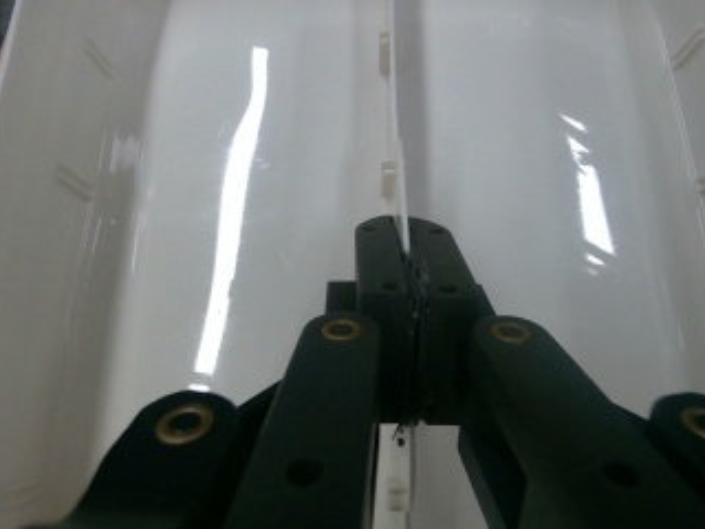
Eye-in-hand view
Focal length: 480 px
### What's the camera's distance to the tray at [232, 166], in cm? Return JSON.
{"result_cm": 20.0}

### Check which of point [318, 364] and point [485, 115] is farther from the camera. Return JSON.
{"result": "point [485, 115]"}

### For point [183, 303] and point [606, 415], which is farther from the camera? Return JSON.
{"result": "point [183, 303]"}

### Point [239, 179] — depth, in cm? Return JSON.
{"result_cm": 19.8}

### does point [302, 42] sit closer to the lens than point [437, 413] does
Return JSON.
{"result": false}

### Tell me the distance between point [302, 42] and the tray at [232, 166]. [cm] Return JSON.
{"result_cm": 6.6}

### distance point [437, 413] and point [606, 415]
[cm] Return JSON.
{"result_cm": 3.3}

